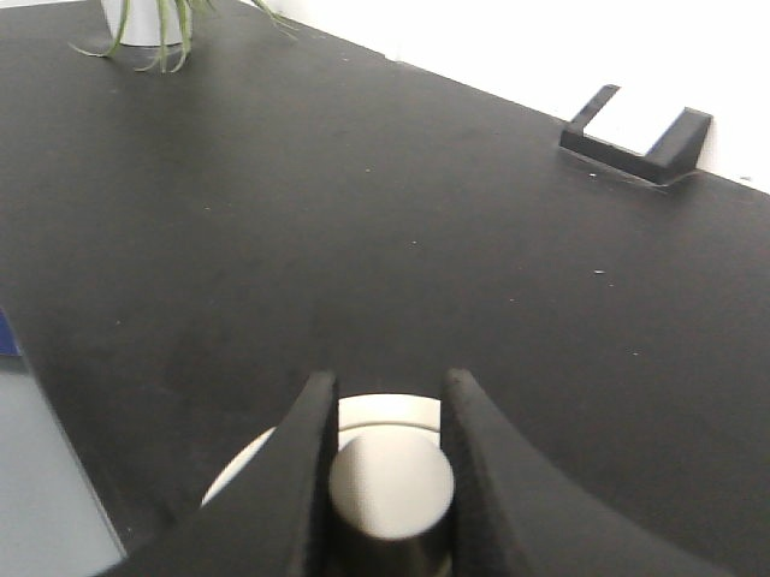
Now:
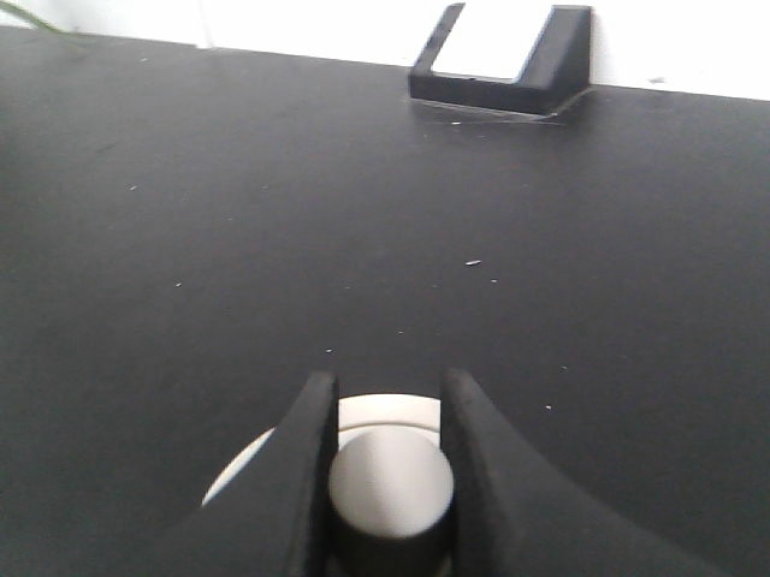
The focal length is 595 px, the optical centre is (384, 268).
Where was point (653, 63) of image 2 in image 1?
[746, 165]
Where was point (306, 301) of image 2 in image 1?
[495, 269]
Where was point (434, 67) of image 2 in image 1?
[585, 130]
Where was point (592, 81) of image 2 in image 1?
[698, 166]
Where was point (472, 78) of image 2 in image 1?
[611, 145]
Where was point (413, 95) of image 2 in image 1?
[562, 144]
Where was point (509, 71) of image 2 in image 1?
[640, 147]
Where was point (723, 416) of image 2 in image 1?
[730, 379]
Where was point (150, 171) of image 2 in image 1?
[375, 158]
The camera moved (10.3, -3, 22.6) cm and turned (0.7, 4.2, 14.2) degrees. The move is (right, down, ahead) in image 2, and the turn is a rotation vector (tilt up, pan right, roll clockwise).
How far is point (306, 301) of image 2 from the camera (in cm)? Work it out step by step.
Match in image 1: (495, 269)
Lens distortion: small
With the camera's turn undone = (495, 269) rotated by (-0.7, -4.2, -14.2) degrees = (449, 255)
Shift in x = 449 - 306 = 143 px
Pixels from centre = 449 - 384 = 65 px
Depth = (focal length * move right - pixels from centre * move ahead) / shift = (595 * 10.3 - 65 * 22.6) / 143 = (6128.5 - 1469) / 143 = 4659.5 / 143 = 32.6 cm
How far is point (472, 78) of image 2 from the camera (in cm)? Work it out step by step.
Match in image 1: (611, 145)
Lens distortion: small
With the camera's turn undone = (611, 145) rotated by (-0.7, -4.2, -14.2) degrees = (527, 110)
Shift in x = 527 - 472 = 55 px
Pixels from centre = 527 - 384 = 143 px
Depth = (focal length * move right - pixels from centre * move ahead) / shift = (595 * 10.3 - 143 * 22.6) / 55 = (6128.5 - 3231.8) / 55 = 2896.7 / 55 = 52.7 cm
